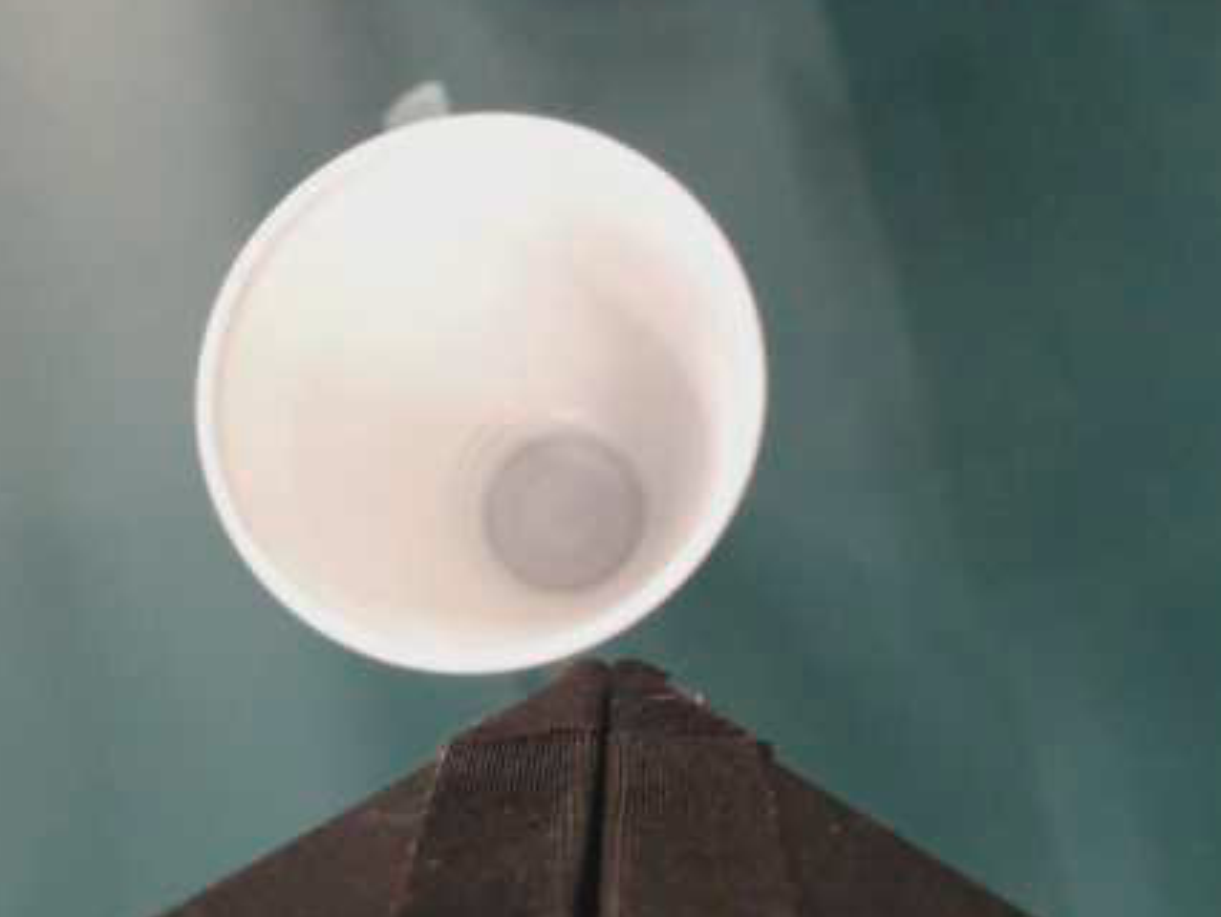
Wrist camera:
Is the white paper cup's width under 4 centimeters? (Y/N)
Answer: N.
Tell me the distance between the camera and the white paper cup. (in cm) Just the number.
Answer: 31.5
